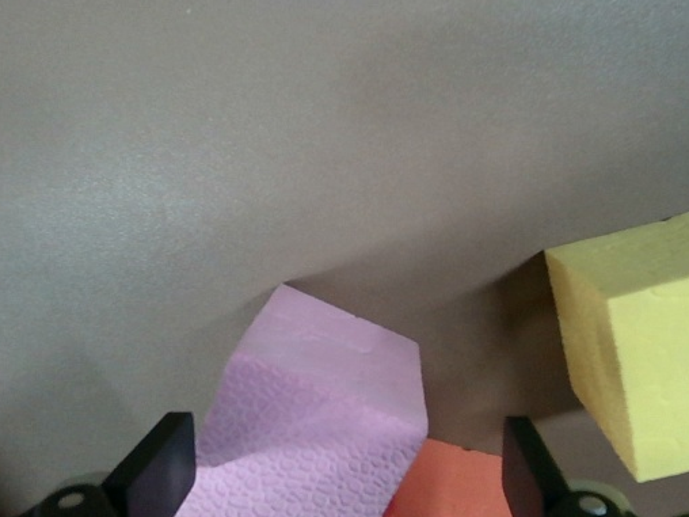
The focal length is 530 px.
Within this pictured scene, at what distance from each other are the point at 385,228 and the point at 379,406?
0.07 m

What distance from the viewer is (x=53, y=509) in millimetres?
107

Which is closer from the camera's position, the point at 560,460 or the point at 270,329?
the point at 270,329

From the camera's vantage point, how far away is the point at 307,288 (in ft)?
0.67

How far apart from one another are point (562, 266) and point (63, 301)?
190 mm

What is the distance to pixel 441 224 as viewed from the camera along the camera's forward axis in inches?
7.66

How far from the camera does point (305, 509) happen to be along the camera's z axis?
153 millimetres

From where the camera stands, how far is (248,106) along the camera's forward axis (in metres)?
0.19

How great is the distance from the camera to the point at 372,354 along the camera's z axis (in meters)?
0.18

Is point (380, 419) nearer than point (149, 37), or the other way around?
point (380, 419)

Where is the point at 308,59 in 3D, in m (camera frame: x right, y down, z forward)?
(-0.012, -0.070, 0.184)

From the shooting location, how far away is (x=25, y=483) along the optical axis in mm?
237

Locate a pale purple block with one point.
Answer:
[312,434]

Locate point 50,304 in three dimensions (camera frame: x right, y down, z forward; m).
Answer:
(-0.115, 0.018, 0.215)

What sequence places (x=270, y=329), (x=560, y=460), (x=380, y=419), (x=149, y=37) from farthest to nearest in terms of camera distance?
(x=560, y=460) > (x=149, y=37) > (x=270, y=329) > (x=380, y=419)

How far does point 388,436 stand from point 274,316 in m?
0.06

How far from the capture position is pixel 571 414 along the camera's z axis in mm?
210

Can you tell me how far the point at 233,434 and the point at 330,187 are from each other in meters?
0.09
